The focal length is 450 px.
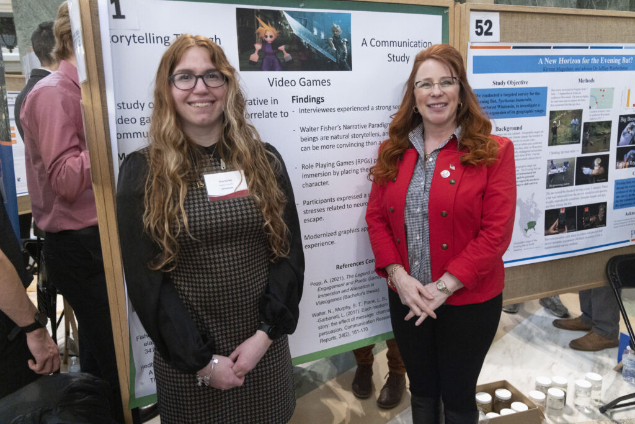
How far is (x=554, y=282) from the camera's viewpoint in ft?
8.11

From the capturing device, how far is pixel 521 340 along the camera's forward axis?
3377 millimetres

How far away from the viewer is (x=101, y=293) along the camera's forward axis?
6.21 feet

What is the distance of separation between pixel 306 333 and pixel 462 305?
690 millimetres

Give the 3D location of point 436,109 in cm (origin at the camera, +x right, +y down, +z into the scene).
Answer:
(45, -38, 166)

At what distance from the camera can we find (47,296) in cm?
231

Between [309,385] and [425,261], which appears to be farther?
[309,385]

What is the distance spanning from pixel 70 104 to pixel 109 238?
0.56 metres

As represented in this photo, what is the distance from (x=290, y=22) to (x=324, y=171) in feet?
1.96

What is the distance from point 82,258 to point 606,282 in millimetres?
2772

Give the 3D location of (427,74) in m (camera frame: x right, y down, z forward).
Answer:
(0.41, -0.51, 1.66)

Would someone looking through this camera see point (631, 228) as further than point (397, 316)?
Yes

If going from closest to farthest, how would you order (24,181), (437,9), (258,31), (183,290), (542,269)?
(183,290) → (258,31) → (437,9) → (542,269) → (24,181)

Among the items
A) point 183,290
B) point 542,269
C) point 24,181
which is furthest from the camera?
point 24,181

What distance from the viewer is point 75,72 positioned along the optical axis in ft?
5.86

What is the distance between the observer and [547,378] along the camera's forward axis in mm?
2654

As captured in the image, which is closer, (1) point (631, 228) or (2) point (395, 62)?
(2) point (395, 62)

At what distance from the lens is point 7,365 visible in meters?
1.45

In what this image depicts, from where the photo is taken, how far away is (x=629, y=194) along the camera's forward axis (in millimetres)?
2510

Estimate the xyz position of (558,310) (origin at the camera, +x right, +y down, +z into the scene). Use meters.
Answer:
(2.03, 0.83, 3.76)

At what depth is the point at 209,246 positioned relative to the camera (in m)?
1.30

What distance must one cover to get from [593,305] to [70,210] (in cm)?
337

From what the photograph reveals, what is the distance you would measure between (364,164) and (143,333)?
3.72 feet
